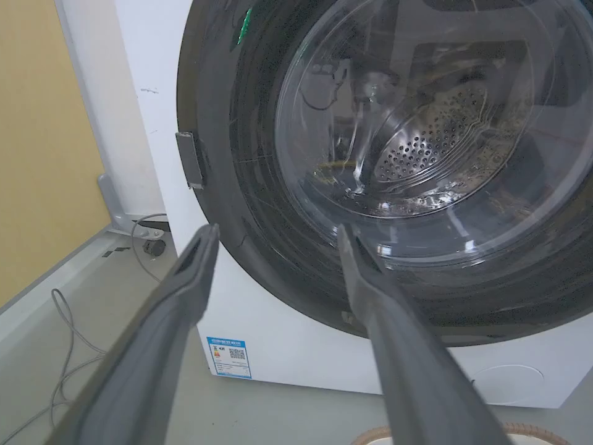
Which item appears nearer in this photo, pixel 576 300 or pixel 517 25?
pixel 517 25

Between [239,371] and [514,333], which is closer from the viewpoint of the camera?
[514,333]

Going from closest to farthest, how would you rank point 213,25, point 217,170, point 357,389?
point 213,25 → point 217,170 → point 357,389

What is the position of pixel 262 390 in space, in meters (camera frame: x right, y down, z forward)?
(-0.067, 0.321, 0.575)

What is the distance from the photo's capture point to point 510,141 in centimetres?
32.7

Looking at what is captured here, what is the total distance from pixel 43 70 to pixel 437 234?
984mm

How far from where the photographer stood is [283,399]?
56.0cm

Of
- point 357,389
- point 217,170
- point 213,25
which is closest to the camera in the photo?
point 213,25

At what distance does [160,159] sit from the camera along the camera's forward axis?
35.0cm

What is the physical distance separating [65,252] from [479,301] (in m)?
1.021

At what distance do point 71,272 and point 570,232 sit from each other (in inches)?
45.36

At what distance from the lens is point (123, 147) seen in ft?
3.072

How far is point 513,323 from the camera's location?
0.348 metres

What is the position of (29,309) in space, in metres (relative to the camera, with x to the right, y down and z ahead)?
(-0.716, 0.234, 0.759)

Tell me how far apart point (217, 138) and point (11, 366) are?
0.780m

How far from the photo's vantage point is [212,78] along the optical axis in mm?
273

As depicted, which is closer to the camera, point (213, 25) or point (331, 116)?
point (213, 25)

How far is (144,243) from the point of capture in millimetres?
1043

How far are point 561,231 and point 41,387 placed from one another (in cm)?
92.2

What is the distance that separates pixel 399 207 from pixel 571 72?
210mm

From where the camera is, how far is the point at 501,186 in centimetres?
34.7

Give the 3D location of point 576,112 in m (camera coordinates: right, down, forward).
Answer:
(0.273, -0.107, 0.288)

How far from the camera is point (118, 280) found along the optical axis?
2.893 ft
